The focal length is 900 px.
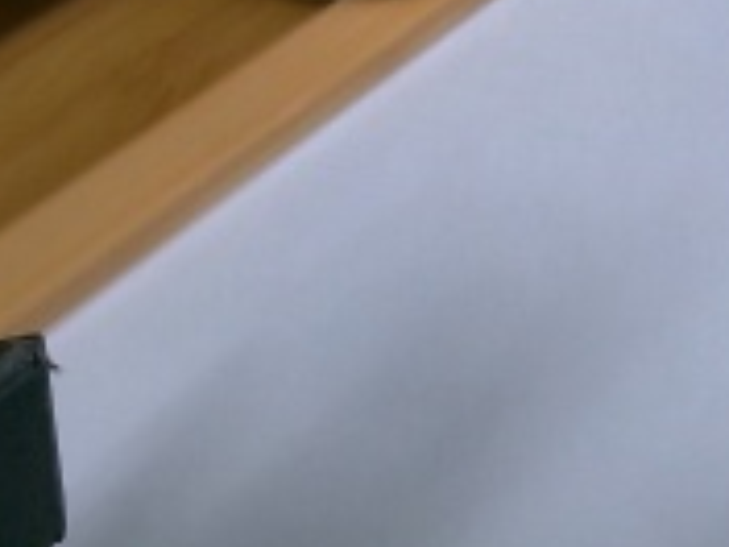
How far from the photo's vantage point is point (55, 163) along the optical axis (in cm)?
19.9

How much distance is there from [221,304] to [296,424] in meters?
0.031

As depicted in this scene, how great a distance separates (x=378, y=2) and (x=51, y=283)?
0.340 feet

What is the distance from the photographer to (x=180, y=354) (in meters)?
0.174

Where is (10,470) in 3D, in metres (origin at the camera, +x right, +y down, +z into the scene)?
(-0.030, 0.017, 0.078)

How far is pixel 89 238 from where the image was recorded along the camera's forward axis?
18.3 centimetres

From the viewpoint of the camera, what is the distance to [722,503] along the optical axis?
149mm

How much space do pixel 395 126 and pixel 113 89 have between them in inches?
2.60

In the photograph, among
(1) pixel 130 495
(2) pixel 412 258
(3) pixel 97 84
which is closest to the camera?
(1) pixel 130 495

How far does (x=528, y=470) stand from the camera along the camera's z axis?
15.5cm

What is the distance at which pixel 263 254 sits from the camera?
18.6cm

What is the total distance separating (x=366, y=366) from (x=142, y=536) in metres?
0.050

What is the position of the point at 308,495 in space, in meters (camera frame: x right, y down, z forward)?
(-0.009, 0.039, 0.155)

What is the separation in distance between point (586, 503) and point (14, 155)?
141 millimetres

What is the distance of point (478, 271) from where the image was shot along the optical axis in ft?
0.590

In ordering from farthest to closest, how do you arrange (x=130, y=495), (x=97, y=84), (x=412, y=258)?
(x=97, y=84), (x=412, y=258), (x=130, y=495)

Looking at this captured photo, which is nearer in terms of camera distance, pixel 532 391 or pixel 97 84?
pixel 532 391

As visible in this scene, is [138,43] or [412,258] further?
[138,43]

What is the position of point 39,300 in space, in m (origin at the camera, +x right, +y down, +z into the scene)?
(-0.062, 0.005, 0.175)

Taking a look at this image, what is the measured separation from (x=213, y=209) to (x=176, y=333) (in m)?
0.031

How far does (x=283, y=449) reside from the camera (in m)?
0.161

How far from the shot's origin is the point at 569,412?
0.161m

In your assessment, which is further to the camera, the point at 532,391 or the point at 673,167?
the point at 673,167
